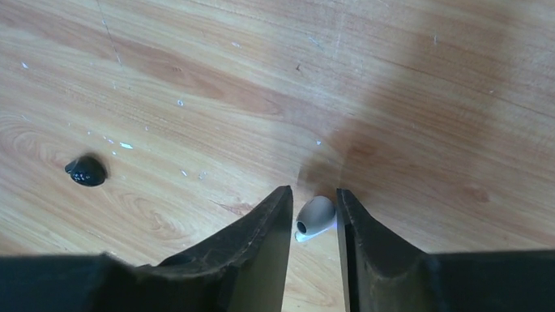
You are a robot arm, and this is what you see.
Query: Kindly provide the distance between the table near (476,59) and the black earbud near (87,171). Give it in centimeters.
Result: 20.9 cm.
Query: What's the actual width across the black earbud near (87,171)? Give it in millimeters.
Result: 17 mm.
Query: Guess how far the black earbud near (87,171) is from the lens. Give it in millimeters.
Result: 197 mm.
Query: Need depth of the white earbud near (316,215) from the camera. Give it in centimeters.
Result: 15.0 cm.
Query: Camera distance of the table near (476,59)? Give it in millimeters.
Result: 108 mm.
